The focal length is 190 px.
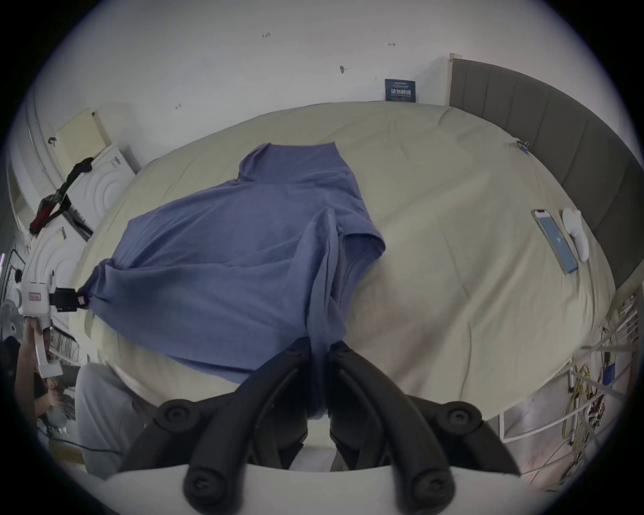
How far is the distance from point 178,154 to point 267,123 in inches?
20.59

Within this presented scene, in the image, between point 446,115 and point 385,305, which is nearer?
point 385,305

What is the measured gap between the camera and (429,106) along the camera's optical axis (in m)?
0.60

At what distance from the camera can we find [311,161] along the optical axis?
0.30 m

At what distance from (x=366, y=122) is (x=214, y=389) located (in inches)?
25.94

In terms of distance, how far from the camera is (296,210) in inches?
9.12

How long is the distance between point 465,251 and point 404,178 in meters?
0.16

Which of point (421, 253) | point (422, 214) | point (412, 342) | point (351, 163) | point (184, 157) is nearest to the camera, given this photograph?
point (412, 342)

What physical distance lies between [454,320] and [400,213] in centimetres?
15.1

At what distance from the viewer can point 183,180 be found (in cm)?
43.6

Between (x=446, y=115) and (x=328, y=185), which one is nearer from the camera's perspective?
(x=328, y=185)

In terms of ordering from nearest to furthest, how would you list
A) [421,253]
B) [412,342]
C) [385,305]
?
[412,342] < [385,305] < [421,253]

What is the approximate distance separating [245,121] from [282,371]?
106.7cm

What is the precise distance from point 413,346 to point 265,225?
212 mm

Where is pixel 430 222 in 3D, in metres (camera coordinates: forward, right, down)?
(0.224, 0.143, -0.047)

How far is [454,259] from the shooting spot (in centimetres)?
19.0

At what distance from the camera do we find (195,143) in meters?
0.73

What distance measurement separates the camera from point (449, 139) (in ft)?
1.14

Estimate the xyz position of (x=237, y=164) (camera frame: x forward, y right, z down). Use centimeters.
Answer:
(40.5, -20.9, -23.2)

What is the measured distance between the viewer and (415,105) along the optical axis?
0.61 m

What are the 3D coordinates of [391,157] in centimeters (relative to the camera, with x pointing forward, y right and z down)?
(32.1, 13.5, -19.4)

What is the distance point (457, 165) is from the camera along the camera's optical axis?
0.29m

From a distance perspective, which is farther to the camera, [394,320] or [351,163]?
[351,163]
